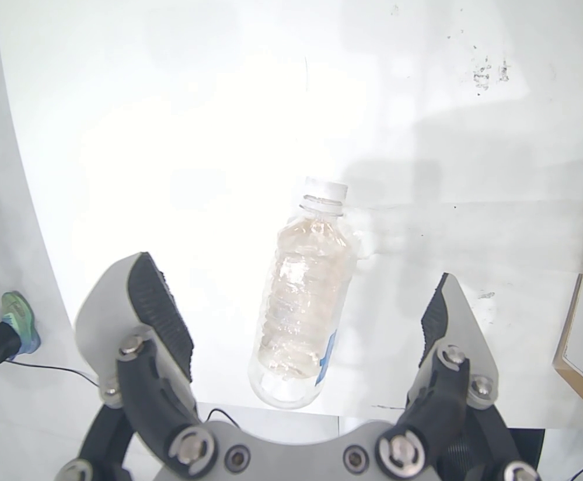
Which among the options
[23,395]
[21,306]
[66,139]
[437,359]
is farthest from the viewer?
[23,395]

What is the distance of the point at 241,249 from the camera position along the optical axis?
25.5cm

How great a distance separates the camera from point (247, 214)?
0.808 ft

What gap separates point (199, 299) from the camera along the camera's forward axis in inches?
10.90

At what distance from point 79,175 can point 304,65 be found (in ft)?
0.746

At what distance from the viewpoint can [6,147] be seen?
3.129ft

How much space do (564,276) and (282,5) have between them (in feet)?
0.996

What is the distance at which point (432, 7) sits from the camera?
0.186 meters

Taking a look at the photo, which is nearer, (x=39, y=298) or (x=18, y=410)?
(x=39, y=298)

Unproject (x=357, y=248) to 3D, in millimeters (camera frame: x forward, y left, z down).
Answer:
(236, -56, 7)

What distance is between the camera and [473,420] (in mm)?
70

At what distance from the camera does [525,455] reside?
550 mm

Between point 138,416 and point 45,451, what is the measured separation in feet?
7.308

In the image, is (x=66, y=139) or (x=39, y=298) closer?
(x=66, y=139)

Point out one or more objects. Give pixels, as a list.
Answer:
- clear water bottle [298, 314]

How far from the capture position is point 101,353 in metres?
0.080

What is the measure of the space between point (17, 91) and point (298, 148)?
27.0 cm

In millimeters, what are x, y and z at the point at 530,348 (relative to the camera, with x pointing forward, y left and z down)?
(230, -216, 97)
